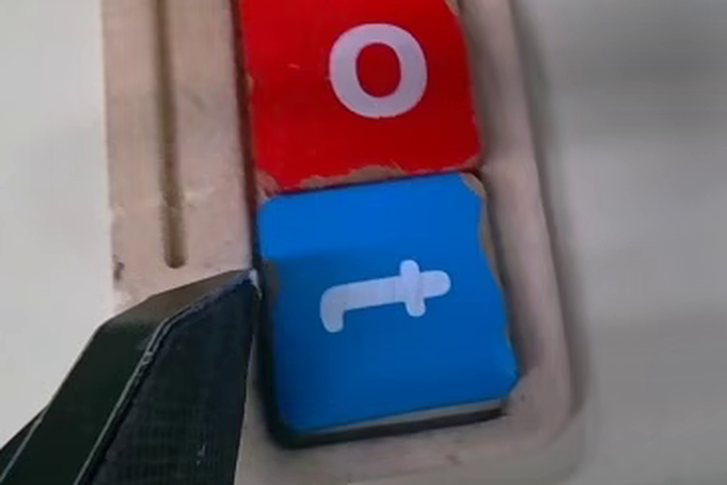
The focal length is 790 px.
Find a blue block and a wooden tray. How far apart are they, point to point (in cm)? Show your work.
Blue block: at (384, 293), depth ≈ 10.7 cm
Wooden tray: at (171, 74), depth ≈ 12.1 cm
Difference in the image plane ≈ 4.7 cm
Depth difference = 12.1 − 10.7 = 1.4 cm
Straight-line distance = √(difference in the image plane² + depth difference²) = √(4.7² + 1.4²) = 4.9 cm
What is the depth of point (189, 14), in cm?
12.2
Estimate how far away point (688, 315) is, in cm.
13.4
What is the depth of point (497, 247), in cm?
12.3
